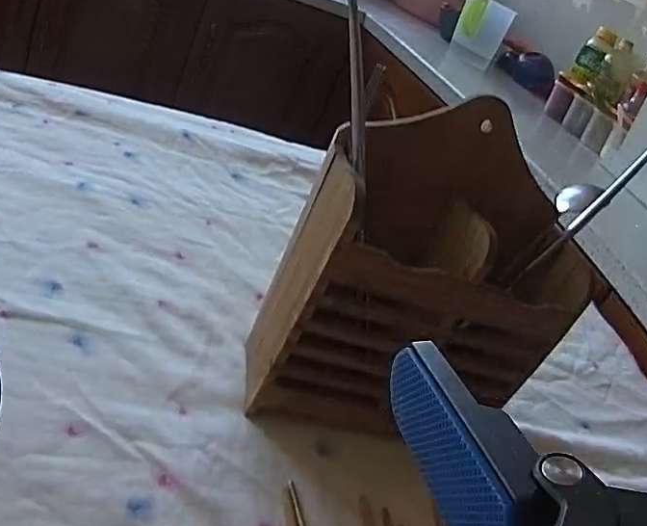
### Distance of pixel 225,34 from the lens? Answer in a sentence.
Pixel 225,34 has a depth from the camera of 1.236 metres.

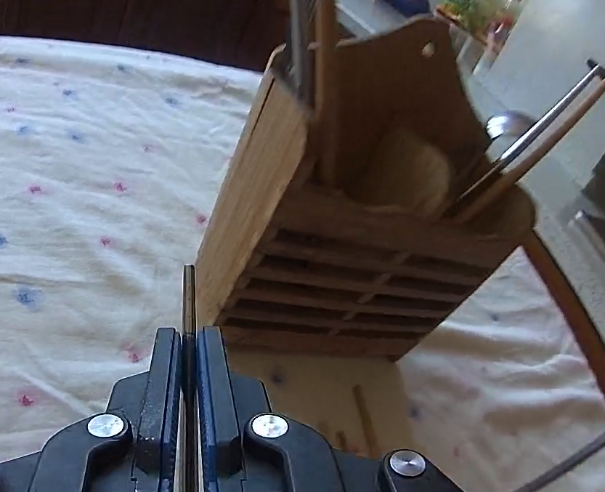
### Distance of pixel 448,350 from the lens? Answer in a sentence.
Pixel 448,350 has a depth from the camera of 0.326 metres.

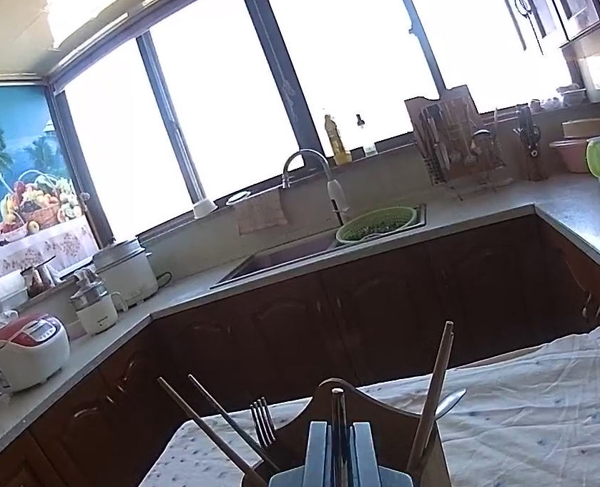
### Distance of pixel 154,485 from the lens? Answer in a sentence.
Pixel 154,485 has a depth from the camera of 0.563 metres.

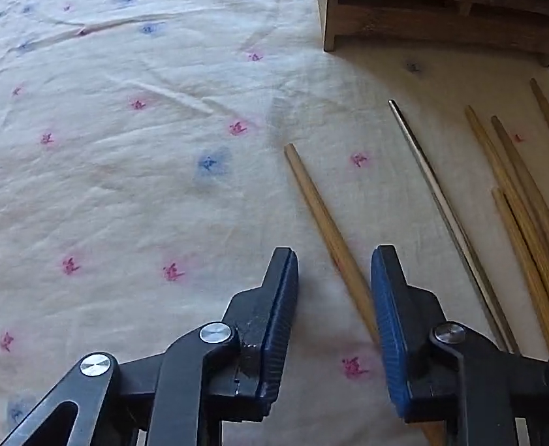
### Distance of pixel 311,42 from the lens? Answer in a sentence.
Pixel 311,42 has a depth from the camera of 0.185 metres.

